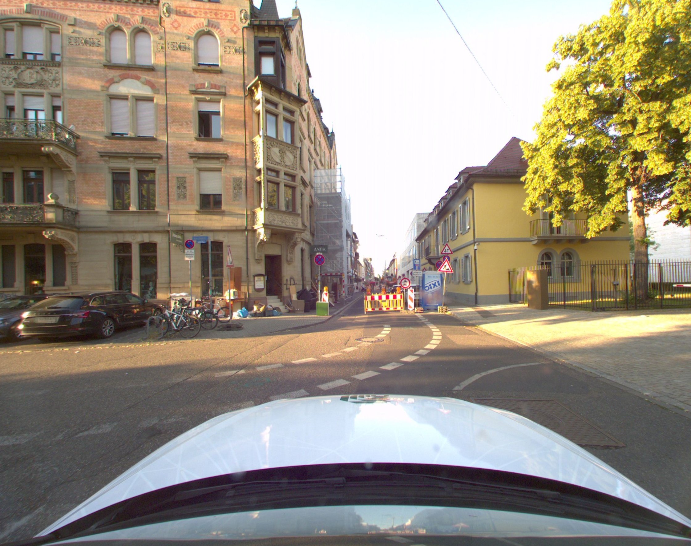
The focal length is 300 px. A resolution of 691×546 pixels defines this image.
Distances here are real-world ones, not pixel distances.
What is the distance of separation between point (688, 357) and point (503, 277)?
13.6 meters

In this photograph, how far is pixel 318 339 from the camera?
28.2 feet

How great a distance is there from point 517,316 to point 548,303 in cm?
591

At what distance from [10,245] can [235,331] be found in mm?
13877

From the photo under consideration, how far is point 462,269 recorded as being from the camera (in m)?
21.7

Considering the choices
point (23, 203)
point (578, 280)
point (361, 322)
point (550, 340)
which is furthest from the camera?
point (578, 280)

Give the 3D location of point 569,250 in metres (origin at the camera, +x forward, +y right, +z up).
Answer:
(18.67, 14.56, 1.45)

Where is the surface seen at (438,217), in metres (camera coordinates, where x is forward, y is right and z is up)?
(28.45, 8.99, 5.22)

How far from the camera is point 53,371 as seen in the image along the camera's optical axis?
598 cm

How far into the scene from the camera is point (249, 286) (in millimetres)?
15956

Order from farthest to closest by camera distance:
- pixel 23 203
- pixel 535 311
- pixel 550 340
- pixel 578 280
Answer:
pixel 578 280
pixel 23 203
pixel 535 311
pixel 550 340

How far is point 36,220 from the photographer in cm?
1449

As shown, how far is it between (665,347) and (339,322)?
967 cm

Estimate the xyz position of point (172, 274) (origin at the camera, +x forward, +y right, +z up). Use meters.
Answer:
(15.74, -8.78, -0.11)

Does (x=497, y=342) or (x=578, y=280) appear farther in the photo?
(x=578, y=280)

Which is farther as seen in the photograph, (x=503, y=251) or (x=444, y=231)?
(x=444, y=231)

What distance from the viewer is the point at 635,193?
13353 millimetres

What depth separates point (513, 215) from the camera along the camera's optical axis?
18509 mm

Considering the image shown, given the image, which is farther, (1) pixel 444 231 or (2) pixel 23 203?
(1) pixel 444 231

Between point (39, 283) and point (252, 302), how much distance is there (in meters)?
10.7

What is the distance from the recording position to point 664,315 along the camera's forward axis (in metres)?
9.84

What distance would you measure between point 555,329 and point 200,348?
10292 millimetres

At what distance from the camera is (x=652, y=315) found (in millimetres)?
10042
